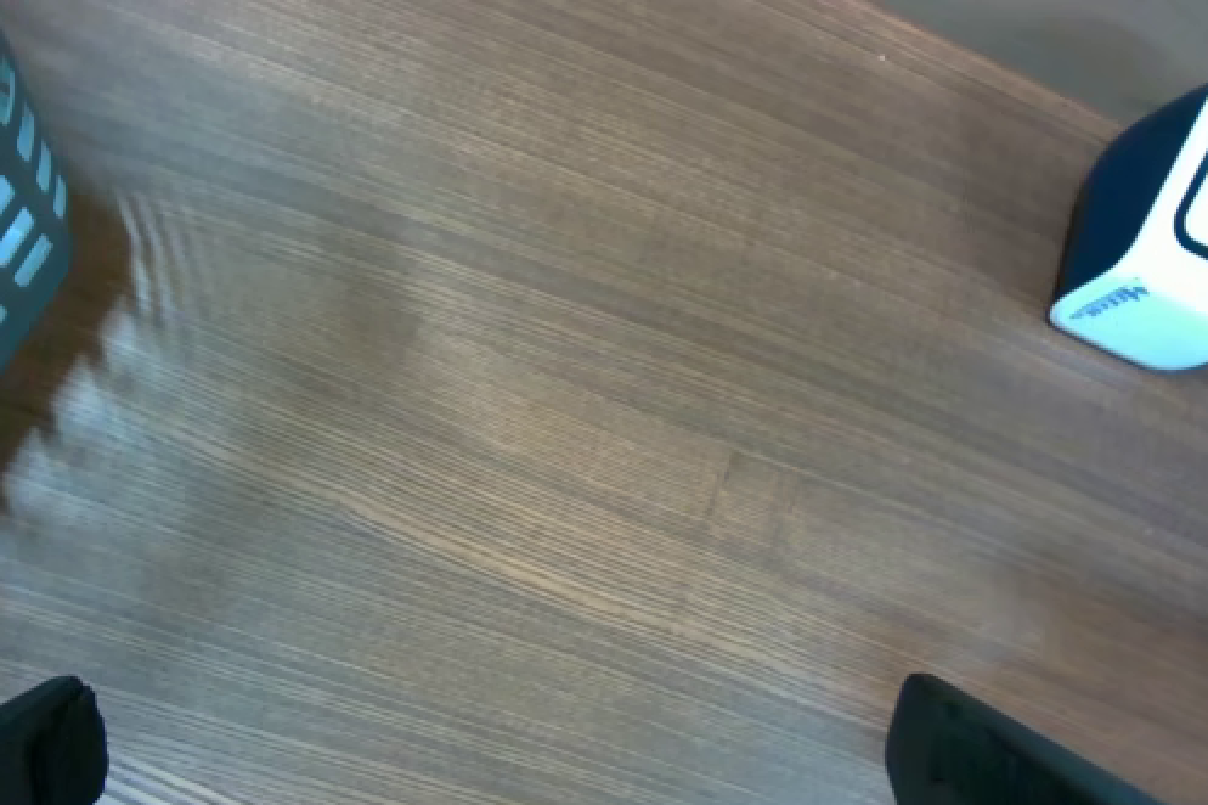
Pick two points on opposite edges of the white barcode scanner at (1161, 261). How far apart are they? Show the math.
Physical span ≈ 13.1 cm
Edge pixels: (1161, 110), (1161, 368)
Apparent span = 368 − 110 = 258 px
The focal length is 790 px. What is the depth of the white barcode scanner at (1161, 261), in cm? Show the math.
Depth = focal length × physical span / apparent span = 790 × 13.1 / 258 = 40.1 cm
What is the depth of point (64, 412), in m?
0.34
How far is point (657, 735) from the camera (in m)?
0.35
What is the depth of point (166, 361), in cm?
34.9
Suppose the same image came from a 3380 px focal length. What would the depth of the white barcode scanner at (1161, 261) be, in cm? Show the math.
Depth = focal length × physical span / apparent span = 3380 × 13.1 / 258 = 171.6 cm
